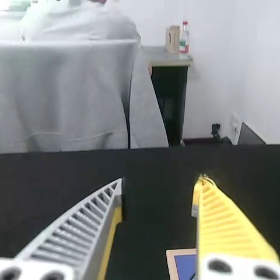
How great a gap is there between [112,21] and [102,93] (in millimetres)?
189

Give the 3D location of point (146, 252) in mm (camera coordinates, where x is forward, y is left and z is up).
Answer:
(389, -10, -163)

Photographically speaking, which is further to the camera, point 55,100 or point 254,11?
point 254,11

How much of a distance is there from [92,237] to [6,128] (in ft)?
2.308

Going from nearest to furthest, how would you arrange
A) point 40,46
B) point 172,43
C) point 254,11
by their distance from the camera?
point 40,46 < point 254,11 < point 172,43

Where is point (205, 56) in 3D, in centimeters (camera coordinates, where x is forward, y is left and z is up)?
(182.8, -45.2, 57.7)

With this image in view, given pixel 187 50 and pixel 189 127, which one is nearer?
pixel 187 50

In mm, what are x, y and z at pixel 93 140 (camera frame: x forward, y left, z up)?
(734, 130, -2)

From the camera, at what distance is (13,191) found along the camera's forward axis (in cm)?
52.3

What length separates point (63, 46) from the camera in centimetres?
64.6

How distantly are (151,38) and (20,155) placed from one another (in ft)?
4.556

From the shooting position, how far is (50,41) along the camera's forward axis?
69.6 centimetres

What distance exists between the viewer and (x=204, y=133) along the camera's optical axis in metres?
2.058

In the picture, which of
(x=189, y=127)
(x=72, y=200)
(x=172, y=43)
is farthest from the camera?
(x=189, y=127)

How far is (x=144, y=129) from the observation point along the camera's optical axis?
753mm

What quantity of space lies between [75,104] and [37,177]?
0.226 m

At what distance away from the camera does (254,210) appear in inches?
17.91

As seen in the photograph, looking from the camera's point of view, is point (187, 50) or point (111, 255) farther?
point (187, 50)

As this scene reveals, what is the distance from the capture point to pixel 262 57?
149.9cm

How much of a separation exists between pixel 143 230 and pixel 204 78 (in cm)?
163.7

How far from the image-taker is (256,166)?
0.572 meters

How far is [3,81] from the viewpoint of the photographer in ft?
2.164

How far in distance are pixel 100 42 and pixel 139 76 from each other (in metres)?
0.130
